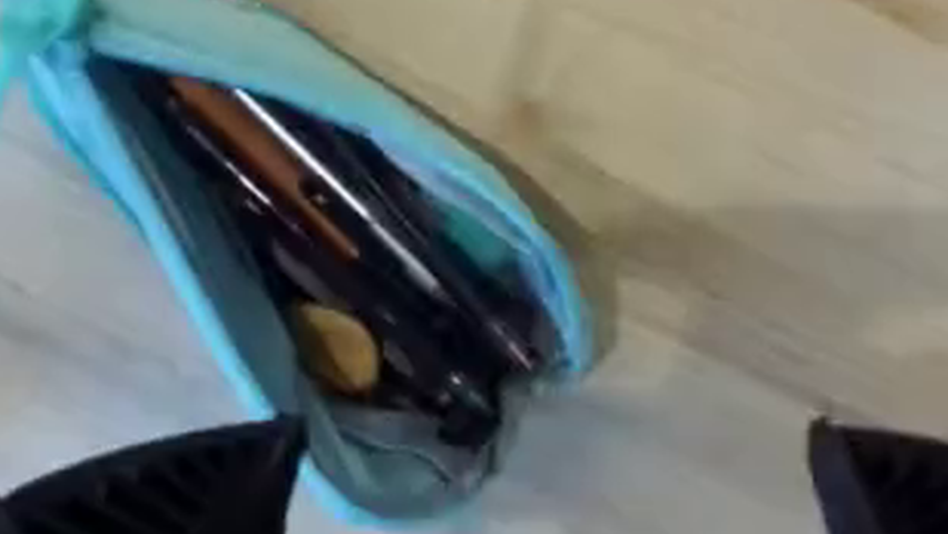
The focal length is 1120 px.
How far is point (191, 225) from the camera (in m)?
0.35
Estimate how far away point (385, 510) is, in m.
0.34
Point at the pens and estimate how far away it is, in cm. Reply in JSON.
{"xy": [342, 204], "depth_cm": 38.1}
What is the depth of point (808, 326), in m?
0.41
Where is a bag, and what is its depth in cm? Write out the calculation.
Location: (148, 41)
Opposite edges: (178, 287), (387, 84)
Apparent size = √((387 − 178)² + (287 − 84)²) = 291 px
Physical size ≈ 8.7 cm
Distance from the camera = focal length × physical size ÷ apparent size = 1120 × 8.7 ÷ 291 = 33.5 cm
